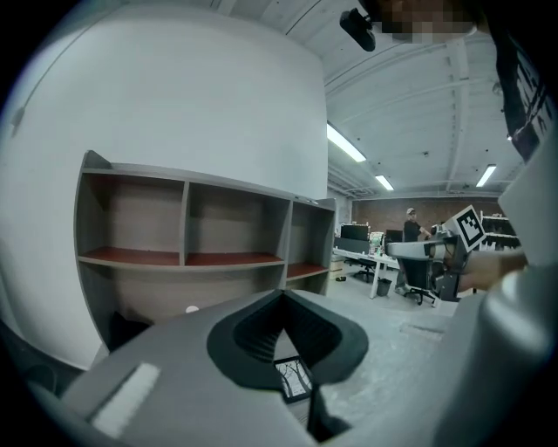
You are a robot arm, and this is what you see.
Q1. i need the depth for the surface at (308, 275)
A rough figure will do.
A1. 489 millimeters.

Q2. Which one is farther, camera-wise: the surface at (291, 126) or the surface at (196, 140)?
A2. The surface at (291, 126).

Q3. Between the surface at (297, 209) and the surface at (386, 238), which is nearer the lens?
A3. The surface at (297, 209).

